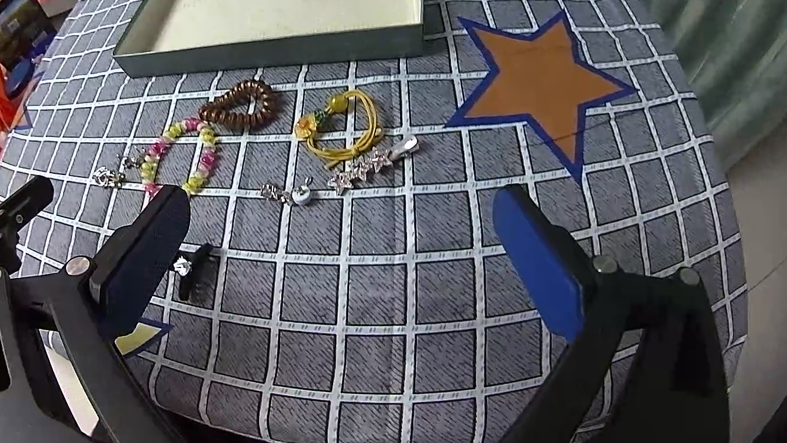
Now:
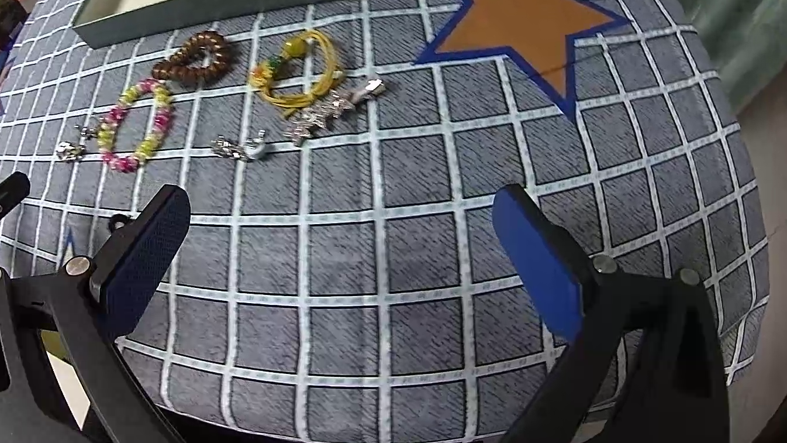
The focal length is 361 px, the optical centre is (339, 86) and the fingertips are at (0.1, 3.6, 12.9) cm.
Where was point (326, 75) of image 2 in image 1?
[367, 132]
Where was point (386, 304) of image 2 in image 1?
[413, 333]
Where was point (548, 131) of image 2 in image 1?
[556, 191]
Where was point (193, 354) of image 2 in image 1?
[233, 373]
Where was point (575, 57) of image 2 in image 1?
[585, 124]
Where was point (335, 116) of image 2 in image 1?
[375, 171]
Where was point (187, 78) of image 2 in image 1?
[234, 123]
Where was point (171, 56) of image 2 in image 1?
[216, 98]
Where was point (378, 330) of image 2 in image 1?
[404, 355]
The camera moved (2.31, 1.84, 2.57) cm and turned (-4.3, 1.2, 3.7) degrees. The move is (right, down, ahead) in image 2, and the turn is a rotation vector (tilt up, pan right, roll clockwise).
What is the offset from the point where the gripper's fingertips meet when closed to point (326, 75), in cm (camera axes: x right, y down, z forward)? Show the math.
In image 1: (367, 132)
Lens distortion: small
Corrected for the turn = (367, 132) rotated by (4.3, -1.2, -3.7) degrees = (361, 103)
Disparity in x = 361 - 326 = 35 px
Pixels from centre = 361 - 339 = 22 px
Depth = (focal length * move right - pixels from centre * move ahead) / disparity = (361 * 2.31 - 22 * 2.57) / 35 = (833.91 - 56.54) / 35 = 777.37 / 35 = 22.2 cm
Right of the camera = (x - centre x) * depth / focal length = (326 - 339) * 22.2 / 361 = -0.8 cm
Down from the camera = (y - centre y) * depth / focal length = (75 - 86) * 22.2 / 361 = -0.7 cm
From the fingertips = (right, down, depth) - fingertips = (-0.8, -0.7, 22.2) - (0.1, 3.6, 12.9) = (-0.9, -4.3, 9.3) cm
Would the fingertips close on that exact spot? no
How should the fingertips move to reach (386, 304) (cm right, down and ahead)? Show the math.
In image 1: (413, 333)
Lens distortion: too large to triangulate
Depth by eye: about 14.6 cm
Right of the camera: about 2.2 cm
Down from the camera: about 10.2 cm
From the fingertips = (right, down, depth) - fingertips = (2.2, 10.2, 14.6) - (0.1, 3.6, 12.9) = (2.1, 6.6, 1.7) cm
Would the fingertips close on that exact spot? no
